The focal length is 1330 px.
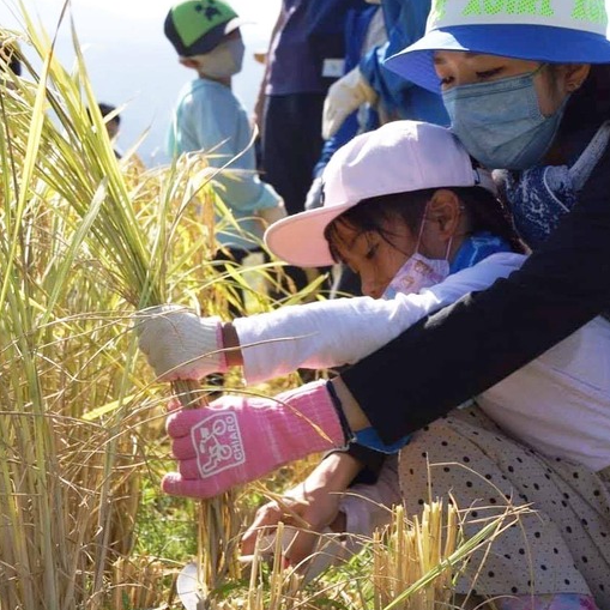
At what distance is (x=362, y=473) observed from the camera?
2.42m

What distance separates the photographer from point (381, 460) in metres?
2.40

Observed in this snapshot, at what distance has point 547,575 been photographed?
194cm

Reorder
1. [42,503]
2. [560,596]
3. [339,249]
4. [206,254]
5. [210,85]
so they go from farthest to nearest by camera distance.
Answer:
[210,85], [206,254], [339,249], [560,596], [42,503]

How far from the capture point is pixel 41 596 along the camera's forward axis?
160 centimetres

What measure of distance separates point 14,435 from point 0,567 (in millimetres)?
157

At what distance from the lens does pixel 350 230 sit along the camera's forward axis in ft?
7.60

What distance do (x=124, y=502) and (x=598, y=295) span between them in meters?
0.94

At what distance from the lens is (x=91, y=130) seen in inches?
77.3

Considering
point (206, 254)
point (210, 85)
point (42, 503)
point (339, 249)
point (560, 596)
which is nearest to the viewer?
point (42, 503)

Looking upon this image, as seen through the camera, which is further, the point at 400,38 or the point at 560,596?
the point at 400,38

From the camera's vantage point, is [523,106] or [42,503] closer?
[42,503]

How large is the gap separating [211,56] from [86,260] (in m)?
2.84

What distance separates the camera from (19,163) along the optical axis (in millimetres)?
2031

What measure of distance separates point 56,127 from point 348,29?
201cm

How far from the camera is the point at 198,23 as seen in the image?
454 cm

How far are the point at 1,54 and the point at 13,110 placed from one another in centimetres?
12

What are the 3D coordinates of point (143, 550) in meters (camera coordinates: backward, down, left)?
(-2.54, 0.47, 0.31)

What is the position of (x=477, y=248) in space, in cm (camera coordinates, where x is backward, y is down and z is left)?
(-222, -9, -29)

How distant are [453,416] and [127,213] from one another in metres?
0.60

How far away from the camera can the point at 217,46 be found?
452 cm

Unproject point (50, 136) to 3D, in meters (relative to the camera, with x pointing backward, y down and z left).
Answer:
(-1.93, -0.25, 0.37)

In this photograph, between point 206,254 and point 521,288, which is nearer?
point 521,288
